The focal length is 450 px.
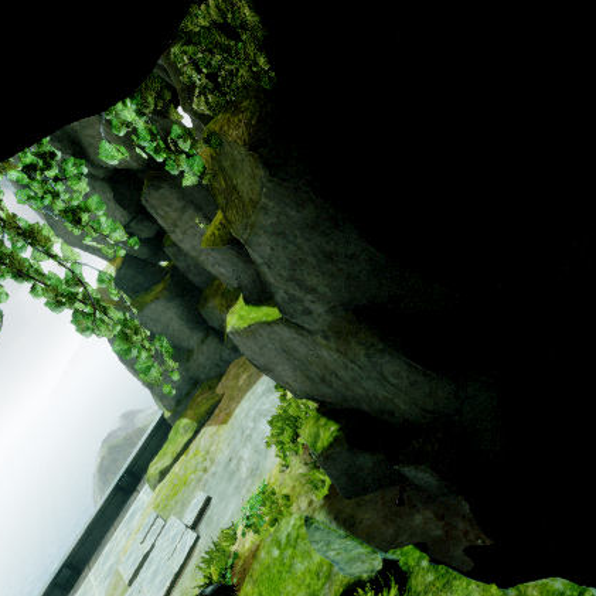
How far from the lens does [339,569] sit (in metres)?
5.33

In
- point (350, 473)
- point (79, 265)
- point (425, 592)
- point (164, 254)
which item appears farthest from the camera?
point (164, 254)

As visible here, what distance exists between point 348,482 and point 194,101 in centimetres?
541

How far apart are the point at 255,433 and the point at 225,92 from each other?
9.23 meters

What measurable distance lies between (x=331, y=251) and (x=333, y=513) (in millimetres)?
3862

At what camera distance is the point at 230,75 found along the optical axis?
5.14m

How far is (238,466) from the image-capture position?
478 inches

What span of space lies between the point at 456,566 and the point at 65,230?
18.7 meters

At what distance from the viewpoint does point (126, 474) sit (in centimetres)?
2052

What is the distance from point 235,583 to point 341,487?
251 cm

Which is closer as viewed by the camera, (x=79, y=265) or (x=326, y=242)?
(x=79, y=265)

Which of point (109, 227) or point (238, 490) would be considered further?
point (238, 490)

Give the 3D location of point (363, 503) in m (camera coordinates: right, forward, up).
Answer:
(0.90, 6.30, -2.76)

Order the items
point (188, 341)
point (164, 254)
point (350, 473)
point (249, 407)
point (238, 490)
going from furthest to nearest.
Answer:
1. point (164, 254)
2. point (188, 341)
3. point (249, 407)
4. point (238, 490)
5. point (350, 473)

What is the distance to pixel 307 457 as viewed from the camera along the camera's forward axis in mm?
7595

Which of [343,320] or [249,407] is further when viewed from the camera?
[249,407]

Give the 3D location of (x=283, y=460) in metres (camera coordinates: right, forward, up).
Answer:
(-0.22, 7.97, -2.75)

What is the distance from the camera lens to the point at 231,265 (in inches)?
243

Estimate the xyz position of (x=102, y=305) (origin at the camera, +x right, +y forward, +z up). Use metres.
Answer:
(-1.62, 3.92, -0.04)

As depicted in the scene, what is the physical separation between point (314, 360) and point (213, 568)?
12.2 feet

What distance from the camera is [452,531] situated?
542cm

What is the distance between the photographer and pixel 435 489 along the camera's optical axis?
18.5 ft

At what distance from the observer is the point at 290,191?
4309 millimetres
